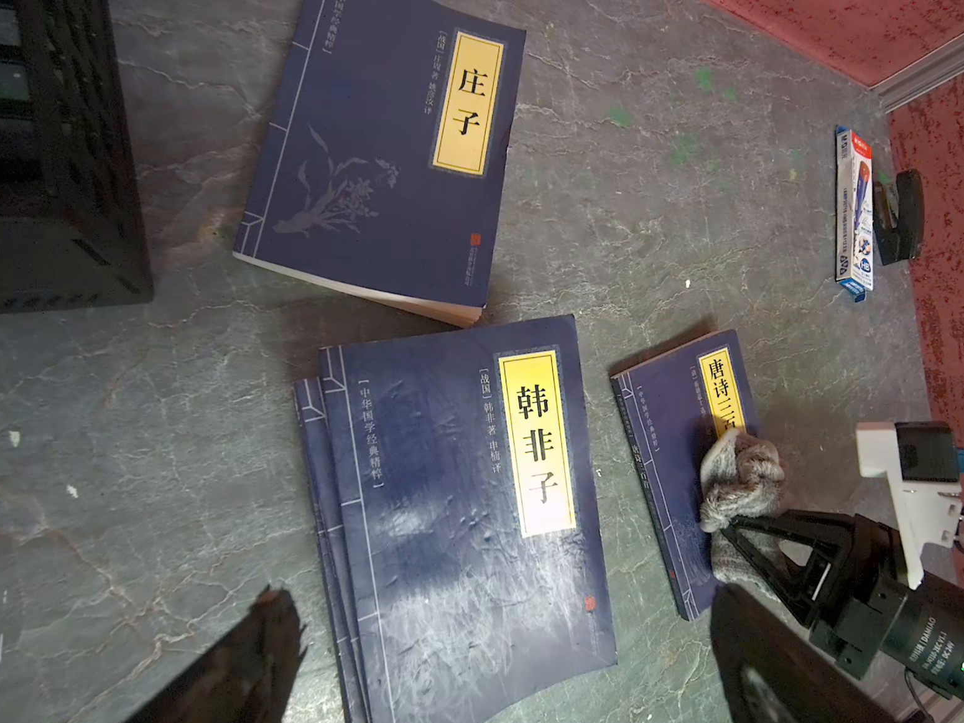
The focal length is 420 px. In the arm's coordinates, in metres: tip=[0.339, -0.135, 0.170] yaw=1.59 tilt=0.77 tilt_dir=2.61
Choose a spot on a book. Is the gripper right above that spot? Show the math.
Book: pixel (375, 193)
Spot straight below the gripper: (396, 524)
Gap right in the picture ≈ -0.012 m
Gap up in the picture ≈ 0.166 m
Picture right, in the arm's axes = (cos(yaw), sin(yaw)) = (cos(1.59), sin(1.59)) = (-0.019, 1.000)
Picture up, in the arm's axes = (-sin(yaw), cos(yaw)) = (-1.000, -0.019)
Move = gap right × picture right + gap up × picture up = -0.012 × (-0.019, 1.000) + 0.166 × (-1.000, -0.019) = (-0.166, -0.015) m
Goal = tip + move = (0.339, -0.135) + (-0.166, -0.015) = (0.173, -0.150) m
Distance to move = √((-0.166)² + (-0.015)²) = 0.167 m
Lined up (within 0.02 m)? 0.167 ≥ 0.02, so no
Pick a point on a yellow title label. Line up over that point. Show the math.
Yellow title label: pixel (716, 361)
Spot straight below the gripper: (396, 524)
Gap right in the picture ≈ 0.277 m
Gap up in the picture ≈ 0.100 m
Picture right, in the arm's axes = (cos(yaw), sin(yaw)) = (cos(1.59), sin(1.59)) = (-0.019, 1.000)
Picture up, in the arm's axes = (-sin(yaw), cos(yaw)) = (-1.000, -0.019)
Move = gap right × picture right + gap up × picture up = 0.277 × (-0.019, 1.000) + 0.100 × (-1.000, -0.019) = (-0.105, 0.275) m
Goal = tip + move = (0.339, -0.135) + (-0.105, 0.275) = (0.234, 0.140) m
Distance to move = √((-0.105)² + 0.275²) = 0.294 m
Lined up before moving (within 0.02 m)? 0.294 ≥ 0.02, so no
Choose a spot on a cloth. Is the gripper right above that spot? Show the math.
Cloth: pixel (741, 465)
Spot straight below the gripper: (396, 524)
Gap right in the picture ≈ 0.277 m
Gap up in the picture ≈ 0.019 m
Picture right, in the arm's axes = (cos(yaw), sin(yaw)) = (cos(1.59), sin(1.59)) = (-0.019, 1.000)
Picture up, in the arm's axes = (-sin(yaw), cos(yaw)) = (-1.000, -0.019)
Move = gap right × picture right + gap up × picture up = 0.277 × (-0.019, 1.000) + 0.019 × (-1.000, -0.019) = (-0.024, 0.277) m
Goal = tip + move = (0.339, -0.135) + (-0.024, 0.277) = (0.315, 0.142) m
Distance to move = √((-0.024)² + 0.277²) = 0.278 m
Lined up (within 0.02 m)? 0.278 ≥ 0.02, so no
